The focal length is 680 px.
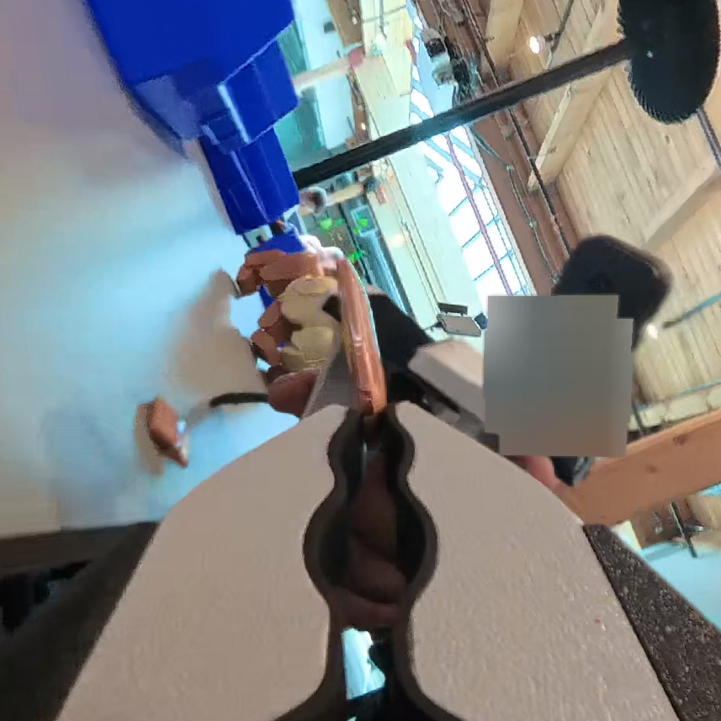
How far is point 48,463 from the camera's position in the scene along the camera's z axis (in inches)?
4.96

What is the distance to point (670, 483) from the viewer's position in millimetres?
1744

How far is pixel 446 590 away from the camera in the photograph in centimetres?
8.0

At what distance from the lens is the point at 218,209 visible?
0.669 meters

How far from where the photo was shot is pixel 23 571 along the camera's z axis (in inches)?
4.62

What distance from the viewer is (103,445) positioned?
0.155 metres
